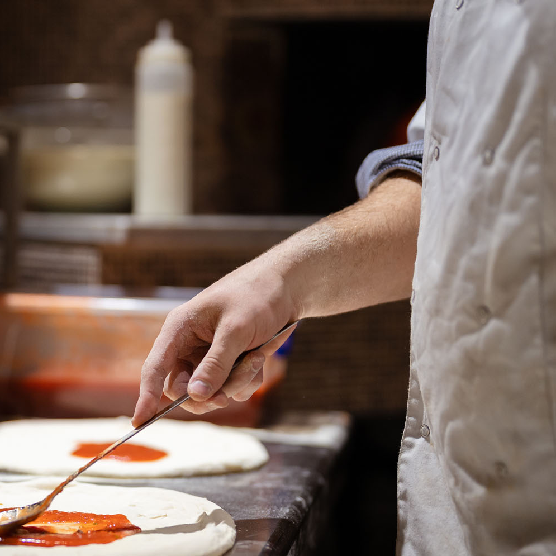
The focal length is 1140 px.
Width-wise, the white squeeze bottle at x=162, y=125 comes in at seven centimetres.
For the bottle cap at x=164, y=47, the width is five centimetres.
Along the camera's viewing axis, the bottle cap at x=164, y=47 is one hundred thirty-eight centimetres out.
